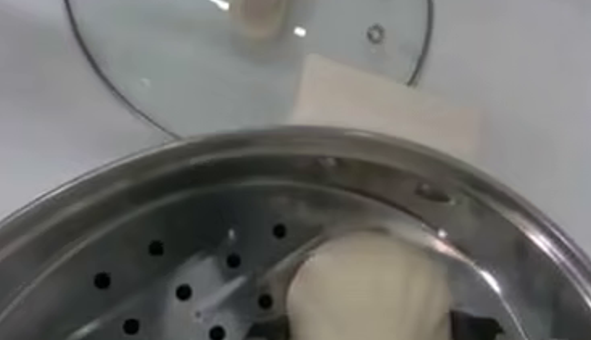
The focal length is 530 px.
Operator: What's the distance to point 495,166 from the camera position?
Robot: About 43.5 cm
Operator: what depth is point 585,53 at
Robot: About 47.6 cm
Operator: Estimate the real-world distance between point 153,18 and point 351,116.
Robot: About 23.0 cm
